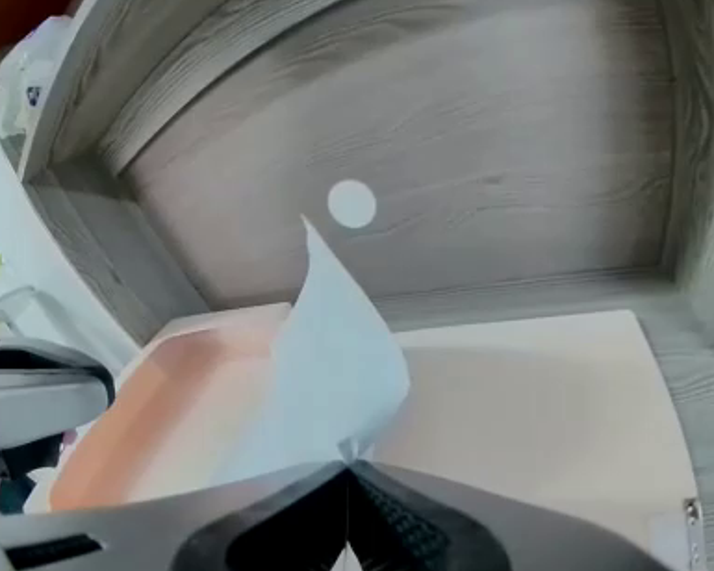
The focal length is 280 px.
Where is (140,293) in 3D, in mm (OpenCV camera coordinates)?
(-303, 3, 336)

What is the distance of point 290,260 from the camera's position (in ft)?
1.098

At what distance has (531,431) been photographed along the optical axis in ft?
0.470

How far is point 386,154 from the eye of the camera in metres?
0.238

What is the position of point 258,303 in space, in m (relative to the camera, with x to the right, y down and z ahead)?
(-0.143, 0.024, 0.396)

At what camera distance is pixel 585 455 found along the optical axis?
116mm

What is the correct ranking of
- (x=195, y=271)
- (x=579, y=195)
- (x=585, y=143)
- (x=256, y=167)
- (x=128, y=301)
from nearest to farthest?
(x=585, y=143) → (x=579, y=195) → (x=256, y=167) → (x=128, y=301) → (x=195, y=271)

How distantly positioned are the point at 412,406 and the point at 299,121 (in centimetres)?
26.1

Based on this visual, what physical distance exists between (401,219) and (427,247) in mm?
38

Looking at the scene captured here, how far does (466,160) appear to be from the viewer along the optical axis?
221 mm

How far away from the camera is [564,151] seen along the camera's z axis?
18.9 centimetres

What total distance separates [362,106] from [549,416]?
0.269 m

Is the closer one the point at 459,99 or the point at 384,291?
the point at 459,99

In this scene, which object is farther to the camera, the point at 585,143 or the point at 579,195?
the point at 579,195

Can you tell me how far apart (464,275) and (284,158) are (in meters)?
0.214

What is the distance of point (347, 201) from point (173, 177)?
225 millimetres

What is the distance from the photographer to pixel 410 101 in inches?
8.14

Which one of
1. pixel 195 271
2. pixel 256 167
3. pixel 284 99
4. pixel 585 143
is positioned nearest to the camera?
pixel 585 143

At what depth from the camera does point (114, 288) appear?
30.5 centimetres

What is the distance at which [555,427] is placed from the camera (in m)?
0.138

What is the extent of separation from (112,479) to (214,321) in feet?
0.791

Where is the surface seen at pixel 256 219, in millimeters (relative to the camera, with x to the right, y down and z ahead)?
(-114, -77, 314)

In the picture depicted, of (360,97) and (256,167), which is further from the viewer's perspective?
(256,167)
